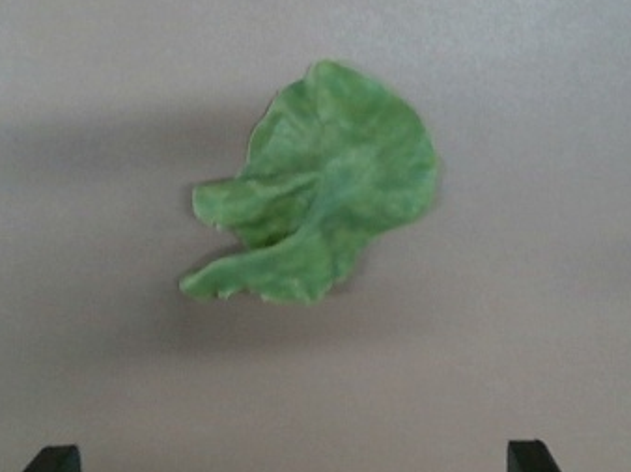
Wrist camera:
Input: how far away is point (346,273) from the camera in this shot
Use mm. Roughly is fine. Just the number.
Output: 349
Input: Need depth of point (523,69) from the camera. Use mm. Roughly is fine. Just the number.
Output: 329
Input: Guess how far point (23,133) is from the lens. Use mm. Roughly is fine. Just the number.
Output: 348
Input: Depth reading at point (12,6)? Use mm. Roughly is fine. Just the number.
Output: 335
Input: the camera and point (133,258) more than 840 millimetres apart?
Output: nope
Input: Give me the direct distance from point (290,329) to point (133,258). Use mm. Roughly is fine. Just the number.
Output: 84
